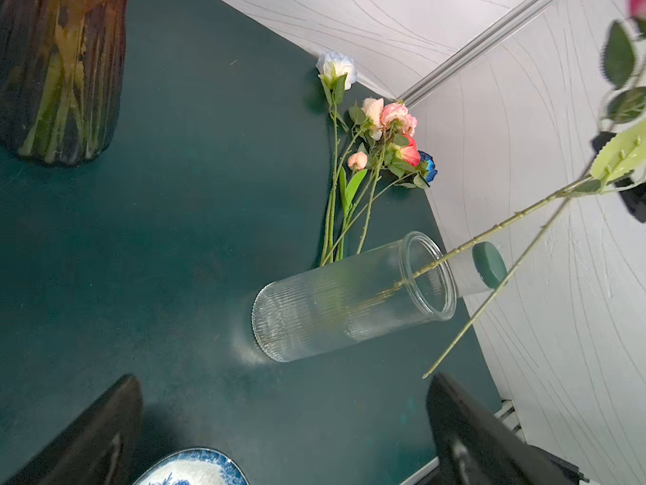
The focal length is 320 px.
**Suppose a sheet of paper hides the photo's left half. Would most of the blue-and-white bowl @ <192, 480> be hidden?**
Yes

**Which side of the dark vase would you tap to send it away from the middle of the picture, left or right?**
Right

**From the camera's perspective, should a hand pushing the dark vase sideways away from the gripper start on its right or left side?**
Right

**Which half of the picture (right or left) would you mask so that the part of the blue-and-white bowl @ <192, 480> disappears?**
Left

